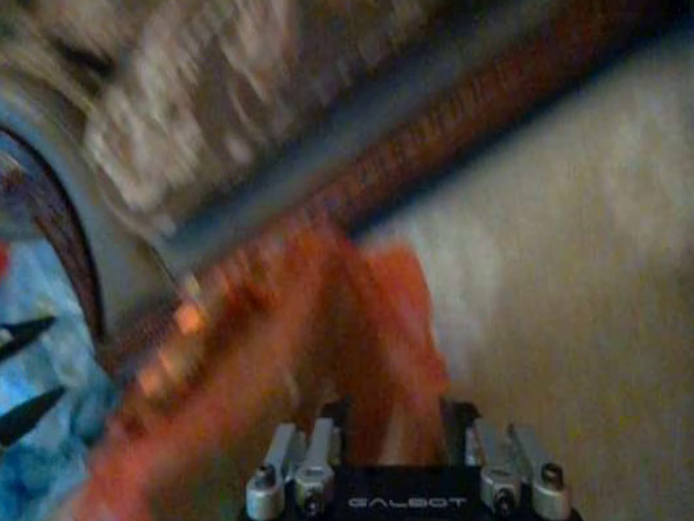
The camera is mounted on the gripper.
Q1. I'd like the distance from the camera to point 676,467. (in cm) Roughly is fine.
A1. Depth: 35 cm.

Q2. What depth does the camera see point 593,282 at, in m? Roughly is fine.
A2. It's 0.51 m away.

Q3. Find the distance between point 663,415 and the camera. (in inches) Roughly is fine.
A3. Somewhere near 15 in.

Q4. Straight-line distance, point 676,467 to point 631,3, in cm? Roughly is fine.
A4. That's roughly 56 cm.

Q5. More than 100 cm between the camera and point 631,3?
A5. no

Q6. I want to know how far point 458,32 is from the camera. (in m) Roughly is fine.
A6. It's 0.71 m away.

